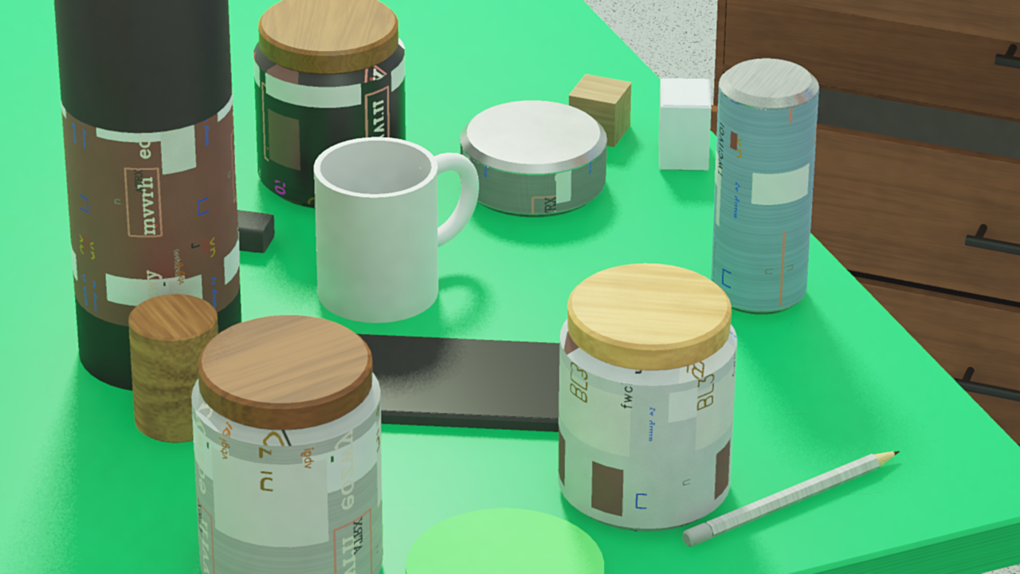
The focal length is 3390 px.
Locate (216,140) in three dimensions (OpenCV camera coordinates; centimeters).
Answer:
(-15.0, -7.5, 172.9)

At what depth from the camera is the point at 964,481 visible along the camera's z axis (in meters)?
1.716

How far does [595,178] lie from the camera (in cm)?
194.9

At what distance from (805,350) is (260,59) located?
0.358 m

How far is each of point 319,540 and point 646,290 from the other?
0.208 metres

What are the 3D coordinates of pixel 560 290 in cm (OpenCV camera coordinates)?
(2.8, 0.2, 187.5)

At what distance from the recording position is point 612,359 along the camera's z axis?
5.342 feet

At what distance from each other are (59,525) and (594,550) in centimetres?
26.6

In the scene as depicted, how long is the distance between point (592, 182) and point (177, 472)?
0.350 m

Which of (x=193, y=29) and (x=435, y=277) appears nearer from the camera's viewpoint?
(x=193, y=29)

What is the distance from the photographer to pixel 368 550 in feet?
5.307

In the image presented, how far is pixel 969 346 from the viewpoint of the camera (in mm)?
3399

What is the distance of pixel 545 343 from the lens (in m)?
1.812

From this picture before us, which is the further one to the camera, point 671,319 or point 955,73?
point 955,73

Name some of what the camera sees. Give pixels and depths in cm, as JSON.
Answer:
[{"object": "cube", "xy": [605, 104], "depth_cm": 200.5}, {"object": "can", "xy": [764, 184], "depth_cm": 180.8}]

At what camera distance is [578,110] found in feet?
6.505

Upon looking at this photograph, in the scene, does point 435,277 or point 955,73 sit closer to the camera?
point 435,277

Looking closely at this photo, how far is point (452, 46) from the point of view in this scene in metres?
2.129
